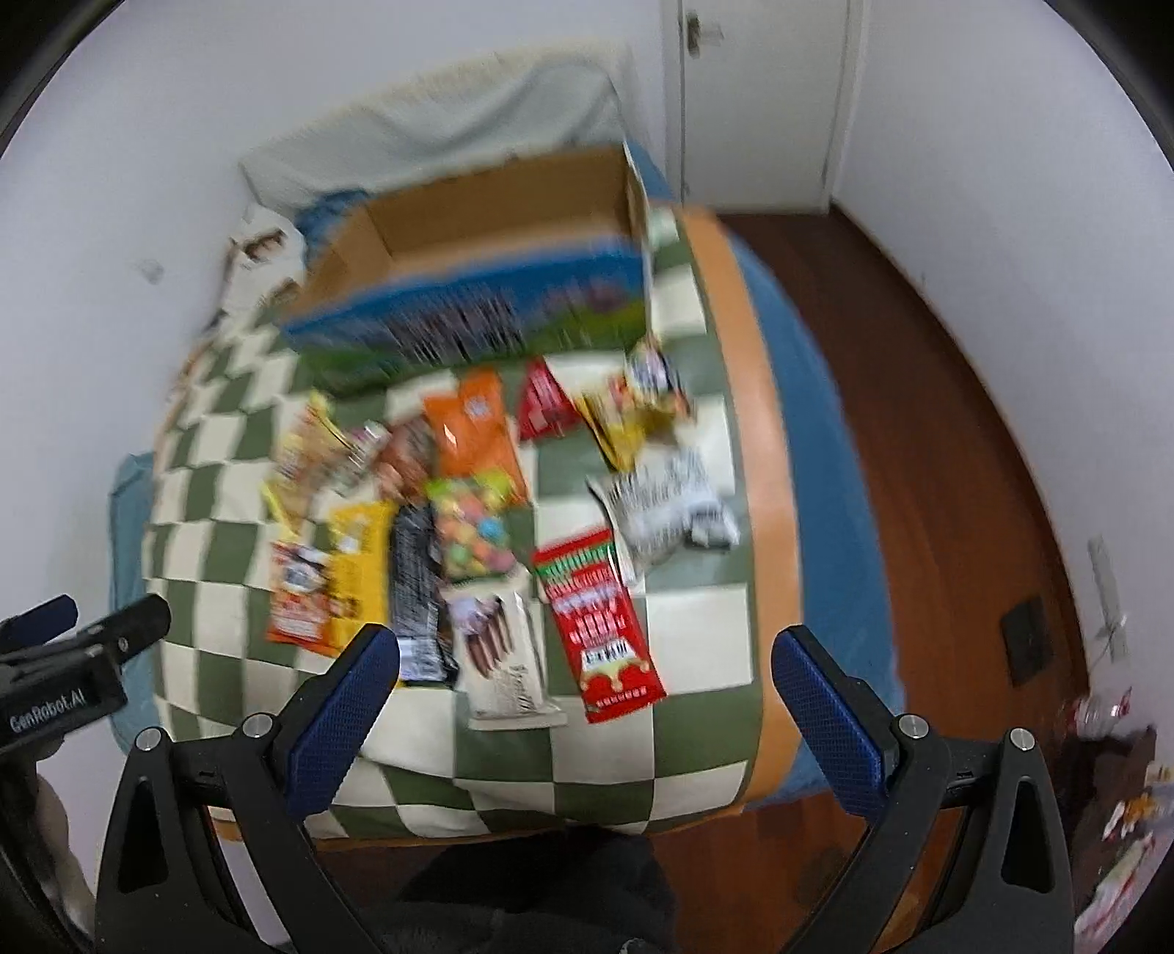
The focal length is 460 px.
To get to the black-and-silver packet near (x=417, y=586), what vertical direction in the photo does the orange bag near (x=474, y=432) need to move in?
Answer:
down
Would the robot find the red packet near (x=598, y=624) narrow enough for its fingers, which open to 3.7 cm? Reply YES or NO.
Answer:
NO
For the red-orange panda packet near (x=297, y=594) to reach the location of the black-and-silver packet near (x=417, y=586), what distances along the camera's left/right, up/down and forward/back are needed? (in cm) A rough figure will do.
Answer:
right: 12, up: 1, forward: 0
Relative to the orange bag near (x=474, y=432), how far left/right, up/down and forward/back is the red packet near (x=598, y=624), using the camera's directions? (in cm) A rough figure will do.
Answer:
right: 10, down: 14, back: 5
The open cardboard box near (x=498, y=213) is fixed in place; which horizontal direction should the red-orange panda packet near (x=297, y=594) be shifted to reach it?
Answer:
right
To reach the yellow packet near (x=359, y=566), does the red packet near (x=598, y=624) need to go left or right, judging by the image?
Answer:
left
If the gripper picked up the open cardboard box near (x=498, y=213), would it bring it closer to the camera or farther from the camera to place it at the red packet near (x=598, y=624)?
Answer:
closer
in the picture, is the black-and-silver packet near (x=417, y=586) down or up relative to the open cardboard box near (x=498, y=213)?
Answer:
down
